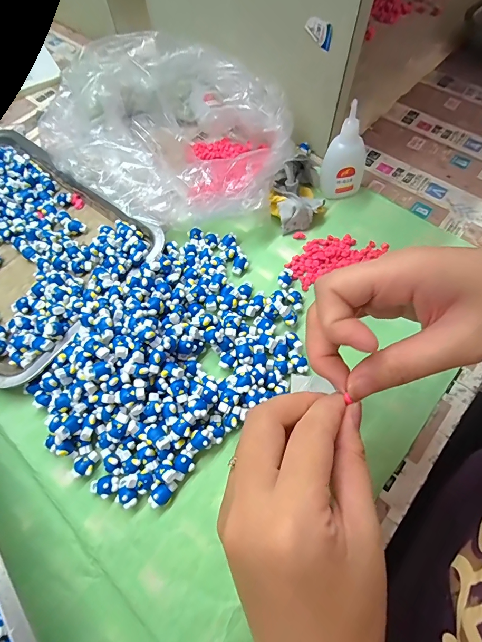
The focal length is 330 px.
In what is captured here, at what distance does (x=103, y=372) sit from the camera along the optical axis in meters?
0.254

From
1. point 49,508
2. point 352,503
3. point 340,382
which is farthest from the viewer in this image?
point 49,508

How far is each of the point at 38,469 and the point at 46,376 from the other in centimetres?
7.2

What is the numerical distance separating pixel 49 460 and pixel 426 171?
0.475 metres

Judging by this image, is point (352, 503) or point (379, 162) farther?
point (379, 162)

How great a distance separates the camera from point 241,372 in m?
0.267

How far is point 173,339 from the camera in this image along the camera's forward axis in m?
0.272

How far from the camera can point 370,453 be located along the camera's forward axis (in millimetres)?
258

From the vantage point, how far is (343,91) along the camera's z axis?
343 millimetres

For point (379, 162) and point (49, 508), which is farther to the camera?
point (379, 162)

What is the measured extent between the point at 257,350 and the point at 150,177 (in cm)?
21.8

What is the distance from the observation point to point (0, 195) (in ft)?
1.190

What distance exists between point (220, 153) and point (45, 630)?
45.2cm

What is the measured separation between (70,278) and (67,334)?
63 millimetres

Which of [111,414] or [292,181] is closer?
[111,414]

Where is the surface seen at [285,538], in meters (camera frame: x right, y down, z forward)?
(0.015, 0.075, 0.114)

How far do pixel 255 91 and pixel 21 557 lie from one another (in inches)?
18.36

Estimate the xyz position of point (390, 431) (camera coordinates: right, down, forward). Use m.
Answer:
(0.119, 0.088, 0.265)

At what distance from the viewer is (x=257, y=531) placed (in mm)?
120

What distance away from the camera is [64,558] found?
23.5 cm

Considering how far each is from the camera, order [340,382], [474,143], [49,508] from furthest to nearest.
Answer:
[474,143], [49,508], [340,382]

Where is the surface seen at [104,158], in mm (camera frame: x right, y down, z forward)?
(-148, -175, 358)

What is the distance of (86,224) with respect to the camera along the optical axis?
0.371 meters
